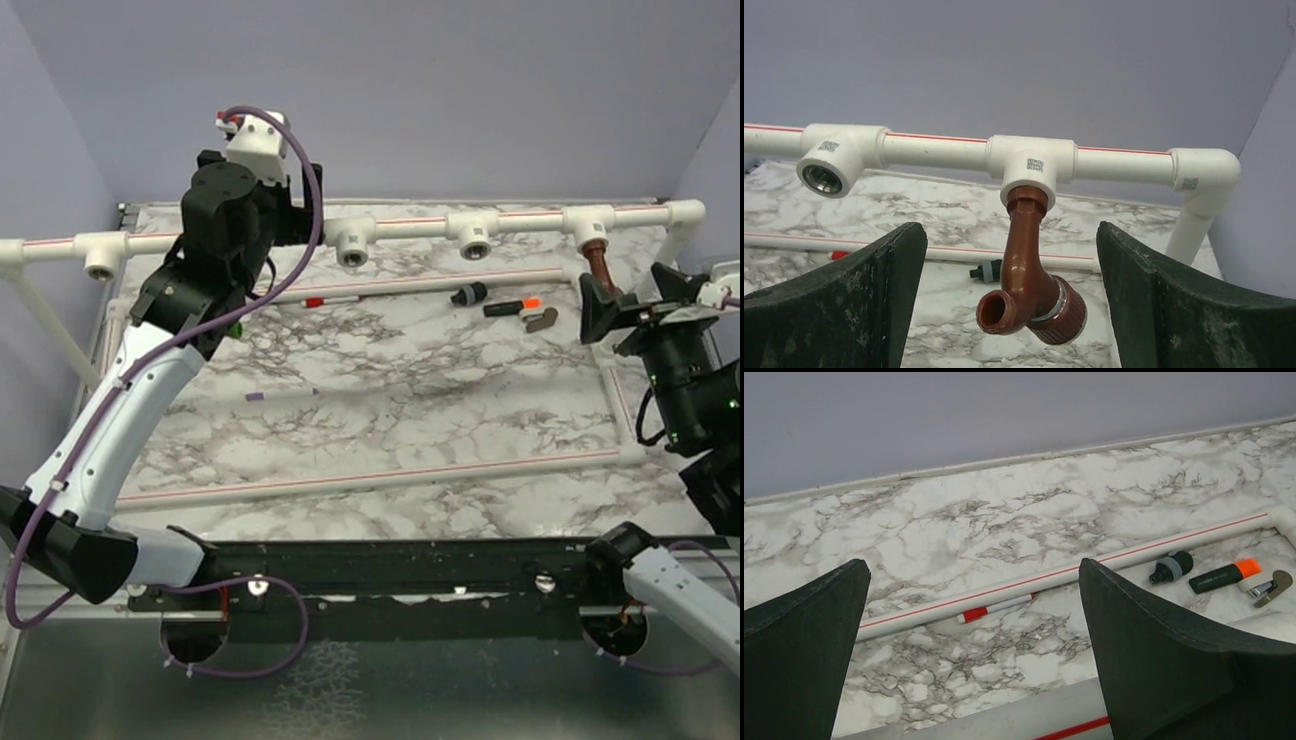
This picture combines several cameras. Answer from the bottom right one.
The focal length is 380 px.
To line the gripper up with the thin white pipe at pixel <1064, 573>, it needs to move 5 inches to the right.
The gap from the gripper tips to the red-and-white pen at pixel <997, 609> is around 16 inches.
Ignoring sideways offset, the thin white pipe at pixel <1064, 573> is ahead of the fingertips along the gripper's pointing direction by 9 inches.
